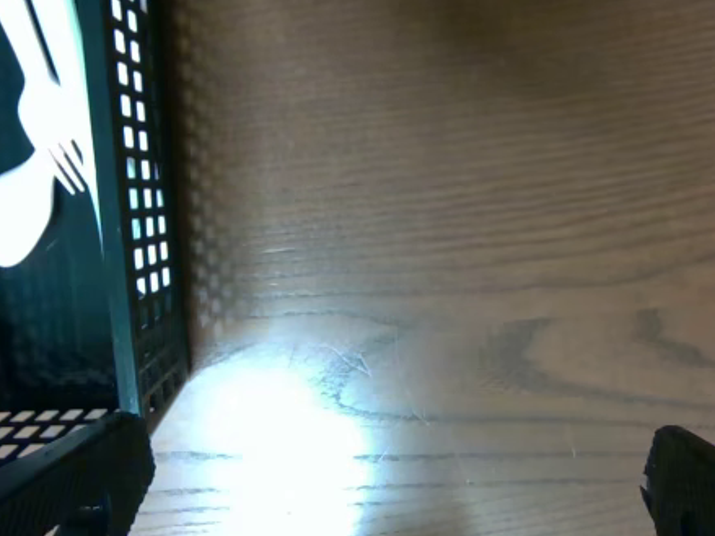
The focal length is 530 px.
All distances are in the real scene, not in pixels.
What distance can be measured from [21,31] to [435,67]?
201 millimetres

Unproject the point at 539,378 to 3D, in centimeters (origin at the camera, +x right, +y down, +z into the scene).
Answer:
(9.7, 5.9, 27.4)

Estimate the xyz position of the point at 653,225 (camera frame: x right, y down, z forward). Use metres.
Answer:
(0.153, -0.022, 0.261)

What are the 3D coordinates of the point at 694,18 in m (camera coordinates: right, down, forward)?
(0.166, -0.123, 0.247)

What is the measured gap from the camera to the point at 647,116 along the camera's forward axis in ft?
0.835

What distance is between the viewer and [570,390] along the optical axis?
27.4cm

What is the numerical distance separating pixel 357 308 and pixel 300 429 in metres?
0.073

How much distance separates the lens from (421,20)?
0.842ft

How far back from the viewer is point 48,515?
0.240 feet

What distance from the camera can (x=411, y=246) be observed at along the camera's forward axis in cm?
27.0

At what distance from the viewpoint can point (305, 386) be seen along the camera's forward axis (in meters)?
0.283

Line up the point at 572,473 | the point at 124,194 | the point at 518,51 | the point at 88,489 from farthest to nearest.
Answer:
the point at 572,473, the point at 518,51, the point at 124,194, the point at 88,489

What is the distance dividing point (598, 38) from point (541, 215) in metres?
0.091

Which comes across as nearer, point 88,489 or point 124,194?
point 88,489

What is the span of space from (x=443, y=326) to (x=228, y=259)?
0.117m

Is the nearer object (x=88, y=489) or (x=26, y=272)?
(x=88, y=489)

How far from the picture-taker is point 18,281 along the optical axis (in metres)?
0.280

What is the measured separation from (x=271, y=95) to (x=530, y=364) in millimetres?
192

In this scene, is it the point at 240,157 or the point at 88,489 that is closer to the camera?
the point at 88,489

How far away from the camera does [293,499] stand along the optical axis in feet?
0.957

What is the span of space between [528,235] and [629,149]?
6.6 cm

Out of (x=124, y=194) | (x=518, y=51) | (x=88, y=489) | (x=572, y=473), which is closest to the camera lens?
(x=88, y=489)

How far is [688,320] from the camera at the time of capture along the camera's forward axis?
265 millimetres
